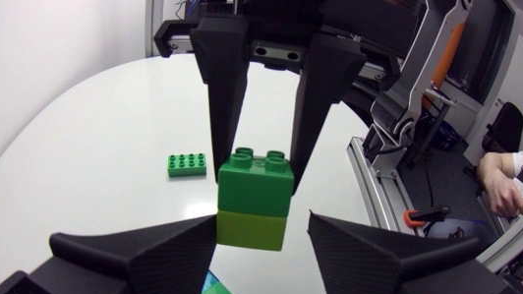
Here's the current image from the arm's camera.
Query: The shorter lime brick at (246, 230): how long? Answer in metres.
Result: 0.031
Query: How far away does the shorter lime brick at (246, 230) sit from the point where this was shot? Answer in metres.
Result: 0.096
